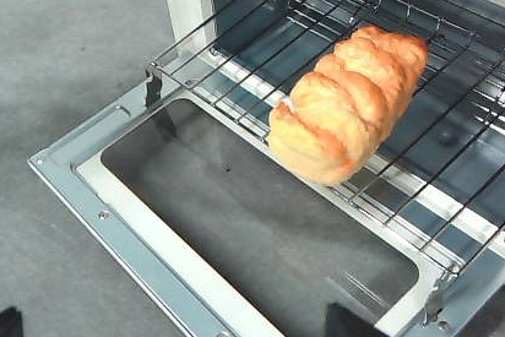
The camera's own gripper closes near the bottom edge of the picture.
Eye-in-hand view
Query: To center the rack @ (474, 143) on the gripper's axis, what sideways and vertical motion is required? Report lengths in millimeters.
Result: Aligning the claw with the rack @ (474, 143) in the gripper's own frame takes 213 mm right and 39 mm down.
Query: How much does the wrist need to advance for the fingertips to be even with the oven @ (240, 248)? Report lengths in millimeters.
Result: To be level with the oven, the gripper must still advance 251 mm.
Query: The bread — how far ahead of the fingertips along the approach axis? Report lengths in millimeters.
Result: The bread lies ahead of the gripper tips, along the gripper axis, by 191 mm.
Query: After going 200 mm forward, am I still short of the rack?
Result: yep
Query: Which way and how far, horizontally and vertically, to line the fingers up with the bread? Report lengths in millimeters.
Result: Along its own axes, the gripper should go toward the bread by 92 mm right and 6 mm up.
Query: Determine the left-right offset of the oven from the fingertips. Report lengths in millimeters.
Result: Seen from the wrist camera, the oven is offset from the fingertips by 49 mm right.
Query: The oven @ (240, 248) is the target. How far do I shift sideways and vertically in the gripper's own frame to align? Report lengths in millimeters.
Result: Aligning the claw with the oven @ (240, 248) in the tool frame takes 49 mm right and 110 mm down.
